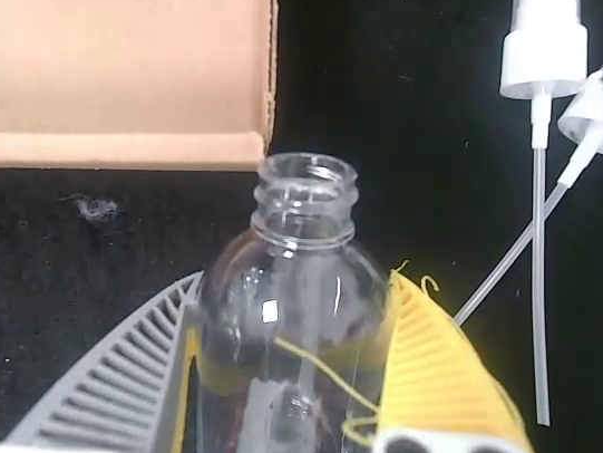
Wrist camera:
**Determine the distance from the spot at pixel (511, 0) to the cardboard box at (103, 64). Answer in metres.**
0.138 metres.

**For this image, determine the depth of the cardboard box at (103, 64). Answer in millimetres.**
165 millimetres.

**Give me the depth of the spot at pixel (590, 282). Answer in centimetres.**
17.6 centimetres.

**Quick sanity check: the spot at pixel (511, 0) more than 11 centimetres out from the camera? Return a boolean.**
True

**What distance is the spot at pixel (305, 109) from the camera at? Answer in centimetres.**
17.0 centimetres.

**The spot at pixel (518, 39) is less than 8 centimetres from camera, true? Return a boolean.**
False

